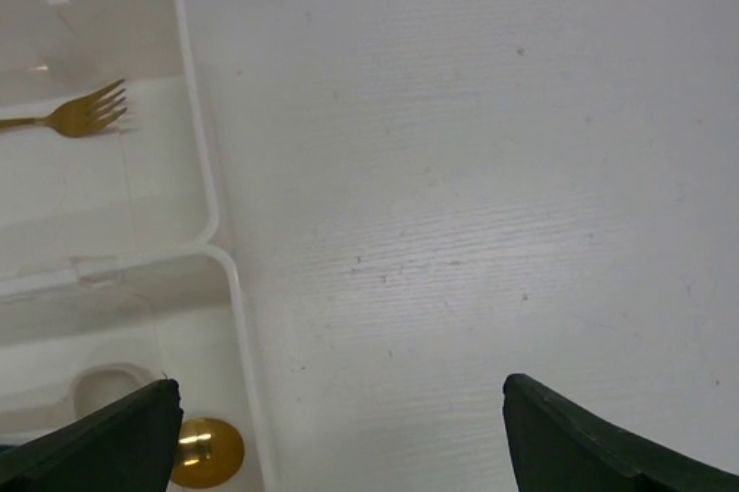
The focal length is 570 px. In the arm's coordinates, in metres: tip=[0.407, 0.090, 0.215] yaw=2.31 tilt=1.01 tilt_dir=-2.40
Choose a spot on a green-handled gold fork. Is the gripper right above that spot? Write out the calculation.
Green-handled gold fork: pixel (80, 117)
Going straight down, the gripper lands at: (355, 391)
Error right in the image ≈ -0.163 m
Error up in the image ≈ 0.167 m
Image right, in the arm's axes = (cos(yaw), sin(yaw)) = (cos(2.31), sin(2.31)) = (-0.674, 0.739)
Image up, in the arm's axes = (-sin(yaw), cos(yaw)) = (-0.739, -0.674)
Move = error right × image right + error up × image up = -0.163 × (-0.674, 0.739) + 0.167 × (-0.739, -0.674) = (-0.014, -0.233) m
New position = tip + move = (0.407, 0.090) + (-0.014, -0.233) = (0.393, -0.143) m
Length of the move = √((-0.014)² + (-0.233)²) = 0.233 m
Lined up (within 0.02 m)? 0.233 ≥ 0.02, so no
